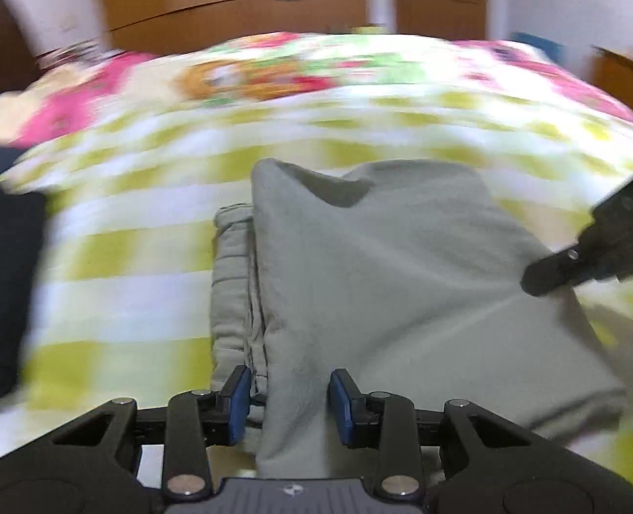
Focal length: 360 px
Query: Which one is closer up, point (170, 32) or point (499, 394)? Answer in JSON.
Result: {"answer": "point (499, 394)"}
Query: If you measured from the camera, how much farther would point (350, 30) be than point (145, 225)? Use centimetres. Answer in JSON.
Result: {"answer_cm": 164.9}
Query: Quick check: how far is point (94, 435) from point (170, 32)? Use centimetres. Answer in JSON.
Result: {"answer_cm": 236.1}
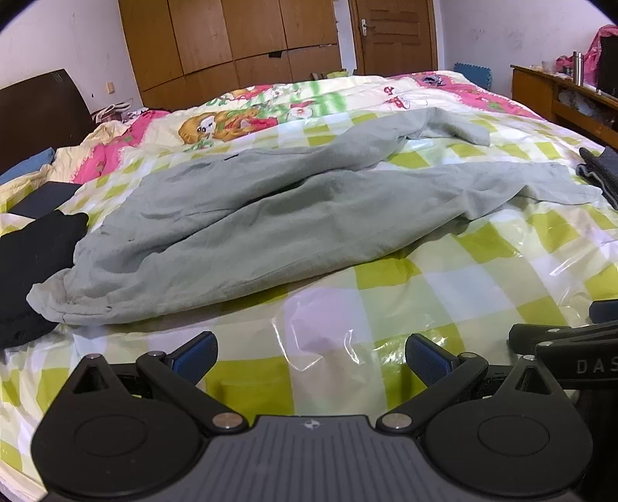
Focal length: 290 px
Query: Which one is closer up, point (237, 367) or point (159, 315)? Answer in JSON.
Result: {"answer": "point (237, 367)"}
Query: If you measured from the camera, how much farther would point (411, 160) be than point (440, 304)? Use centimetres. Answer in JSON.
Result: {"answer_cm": 21.0}
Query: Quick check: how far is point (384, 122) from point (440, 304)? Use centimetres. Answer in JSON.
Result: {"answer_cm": 37.0}
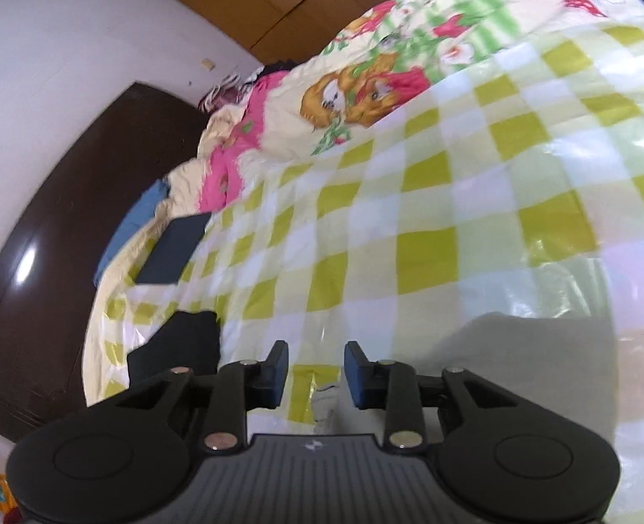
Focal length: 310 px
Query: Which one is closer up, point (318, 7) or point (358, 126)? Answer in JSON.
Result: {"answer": "point (358, 126)"}
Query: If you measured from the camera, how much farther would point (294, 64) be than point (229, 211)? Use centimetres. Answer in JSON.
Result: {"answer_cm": 75.6}
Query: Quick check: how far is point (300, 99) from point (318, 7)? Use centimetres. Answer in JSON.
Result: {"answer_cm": 148.7}
